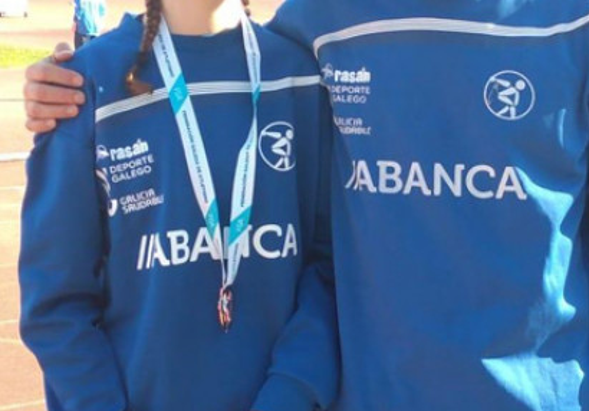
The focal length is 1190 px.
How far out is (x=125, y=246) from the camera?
2.46 m

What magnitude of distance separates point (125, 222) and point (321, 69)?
0.53 meters

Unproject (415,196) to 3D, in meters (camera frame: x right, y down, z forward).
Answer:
(0.24, -0.02, 2.39)

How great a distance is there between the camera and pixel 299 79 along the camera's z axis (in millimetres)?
2570

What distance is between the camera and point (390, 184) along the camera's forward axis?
7.89 ft

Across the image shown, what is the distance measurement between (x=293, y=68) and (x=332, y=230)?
0.36 meters

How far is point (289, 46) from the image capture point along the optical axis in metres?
2.58

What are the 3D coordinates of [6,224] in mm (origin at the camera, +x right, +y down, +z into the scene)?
(-2199, 143, 9249)

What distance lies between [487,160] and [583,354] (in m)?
0.46

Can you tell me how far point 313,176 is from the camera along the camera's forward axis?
2594 millimetres

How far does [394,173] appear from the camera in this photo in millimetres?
2404

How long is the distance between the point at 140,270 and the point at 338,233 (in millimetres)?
418

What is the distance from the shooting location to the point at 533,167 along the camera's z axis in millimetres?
2386

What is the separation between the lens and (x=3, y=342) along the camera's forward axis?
6421 mm

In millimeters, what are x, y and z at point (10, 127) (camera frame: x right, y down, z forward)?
(-3357, -933, 14254)

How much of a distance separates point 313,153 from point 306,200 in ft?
0.35

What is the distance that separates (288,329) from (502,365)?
454 millimetres

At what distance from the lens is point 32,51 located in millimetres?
24023
